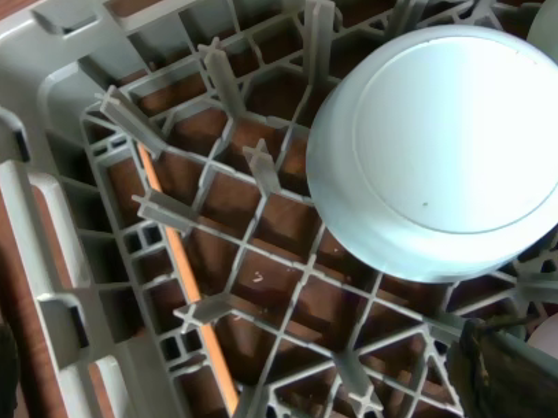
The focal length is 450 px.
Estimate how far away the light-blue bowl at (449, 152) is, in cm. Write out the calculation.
Actual span ~ 9.9 cm
Opposite edges: (366, 57), (528, 247)
Span in pixels = sqrt((528 - 366)**2 + (247 - 57)**2) = 250 px
Depth = focal length * actual span / span in pixels = 450 * 9.9 / 250 = 17.8 cm
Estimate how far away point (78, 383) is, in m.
0.18
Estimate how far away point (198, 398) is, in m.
0.26
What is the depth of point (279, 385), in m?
0.24
